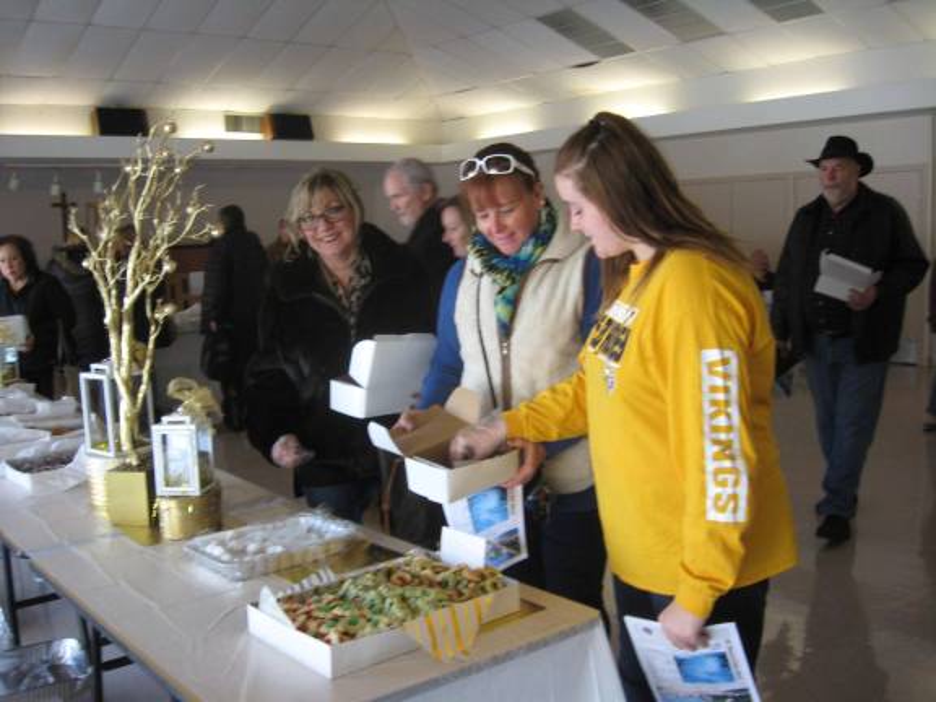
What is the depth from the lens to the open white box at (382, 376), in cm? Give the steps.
Edges: (330, 382), (422, 382)
Actual size across the view ≈ 20.8 cm
Size in the image = 422 − 330 = 92 px
Focal length ≈ 980 px
Depth = focal length × actual size ÷ size in the image = 980 × 20.8 ÷ 92 = 221.6 cm
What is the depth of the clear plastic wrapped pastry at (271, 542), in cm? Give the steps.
Edges: (200, 563), (358, 527)
Actual size across the view ≈ 31.1 cm
Size in the image = √((358 − 200)² + (563 − 527)²) = 162 px
Depth = focal length × actual size ÷ size in the image = 980 × 31.1 ÷ 162 = 188.1 cm
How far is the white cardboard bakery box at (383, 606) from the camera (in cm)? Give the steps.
Edges: (263, 642), (494, 570)
Actual size across the view ≈ 34.6 cm
Size in the image = √((494 − 263)² + (642 − 570)²) = 242 px
Depth = focal length × actual size ÷ size in the image = 980 × 34.6 ÷ 242 = 140.1 cm
